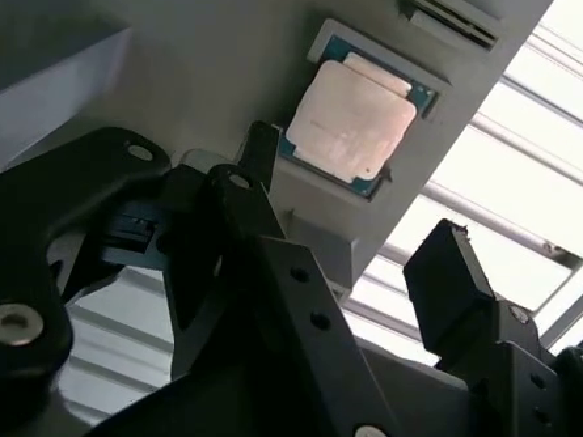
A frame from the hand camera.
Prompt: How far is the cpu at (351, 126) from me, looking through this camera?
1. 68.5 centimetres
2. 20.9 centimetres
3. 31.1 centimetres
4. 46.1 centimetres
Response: 2

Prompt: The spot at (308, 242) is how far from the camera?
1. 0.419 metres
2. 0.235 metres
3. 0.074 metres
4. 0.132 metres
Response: 2

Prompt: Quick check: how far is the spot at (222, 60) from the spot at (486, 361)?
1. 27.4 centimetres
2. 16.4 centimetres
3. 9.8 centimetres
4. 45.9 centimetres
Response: 2

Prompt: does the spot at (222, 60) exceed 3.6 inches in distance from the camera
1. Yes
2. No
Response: 1

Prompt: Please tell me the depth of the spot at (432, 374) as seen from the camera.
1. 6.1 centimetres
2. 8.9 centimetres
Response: 2

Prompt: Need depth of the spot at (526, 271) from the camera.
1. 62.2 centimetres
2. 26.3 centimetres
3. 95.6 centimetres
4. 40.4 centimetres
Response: 2

